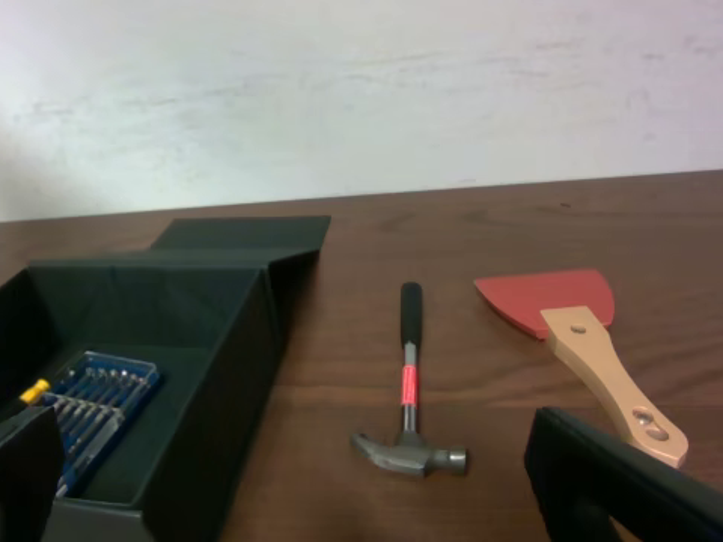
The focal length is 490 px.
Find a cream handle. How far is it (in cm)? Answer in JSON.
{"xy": [577, 341], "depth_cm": 32.0}
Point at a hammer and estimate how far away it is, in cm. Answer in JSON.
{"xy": [410, 458], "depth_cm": 26.8}
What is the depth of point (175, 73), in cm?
55.9
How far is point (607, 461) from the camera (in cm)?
7.3
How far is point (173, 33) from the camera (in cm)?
53.5
